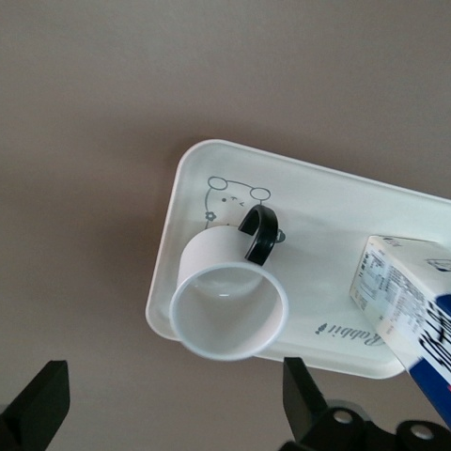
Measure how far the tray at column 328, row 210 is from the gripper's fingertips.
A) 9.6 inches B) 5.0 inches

A) 9.6 inches

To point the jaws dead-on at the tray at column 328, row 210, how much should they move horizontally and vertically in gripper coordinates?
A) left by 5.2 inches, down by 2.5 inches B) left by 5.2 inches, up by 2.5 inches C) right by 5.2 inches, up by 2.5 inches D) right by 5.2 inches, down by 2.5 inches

C) right by 5.2 inches, up by 2.5 inches

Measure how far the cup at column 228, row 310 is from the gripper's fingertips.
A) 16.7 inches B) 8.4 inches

B) 8.4 inches

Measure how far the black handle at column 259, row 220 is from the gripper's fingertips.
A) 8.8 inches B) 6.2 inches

B) 6.2 inches

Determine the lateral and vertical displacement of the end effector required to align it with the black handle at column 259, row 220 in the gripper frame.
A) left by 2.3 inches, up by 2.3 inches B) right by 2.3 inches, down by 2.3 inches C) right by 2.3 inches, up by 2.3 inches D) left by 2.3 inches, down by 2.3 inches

C) right by 2.3 inches, up by 2.3 inches

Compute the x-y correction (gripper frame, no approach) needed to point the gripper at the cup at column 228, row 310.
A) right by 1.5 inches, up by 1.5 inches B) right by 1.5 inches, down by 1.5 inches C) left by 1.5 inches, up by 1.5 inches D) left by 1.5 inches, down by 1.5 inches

B) right by 1.5 inches, down by 1.5 inches

